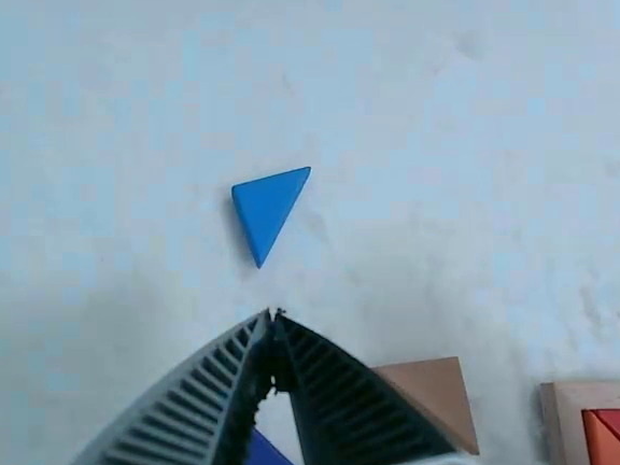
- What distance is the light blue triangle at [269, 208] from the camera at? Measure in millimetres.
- That's 183 millimetres.
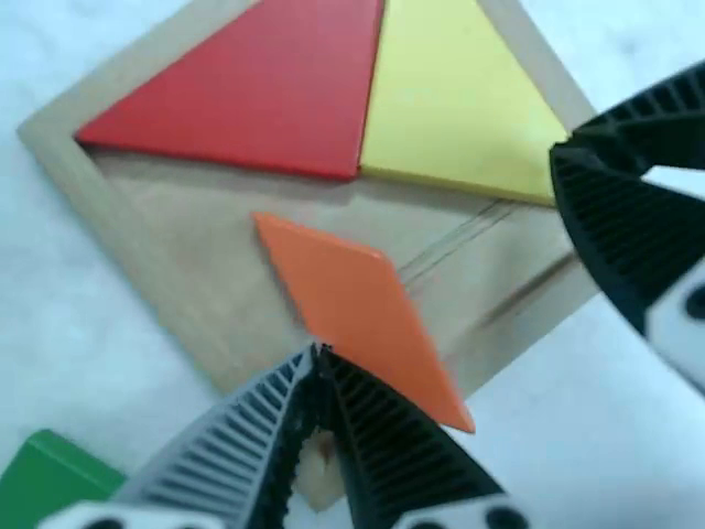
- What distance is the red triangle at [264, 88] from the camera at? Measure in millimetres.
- That's 124 millimetres.
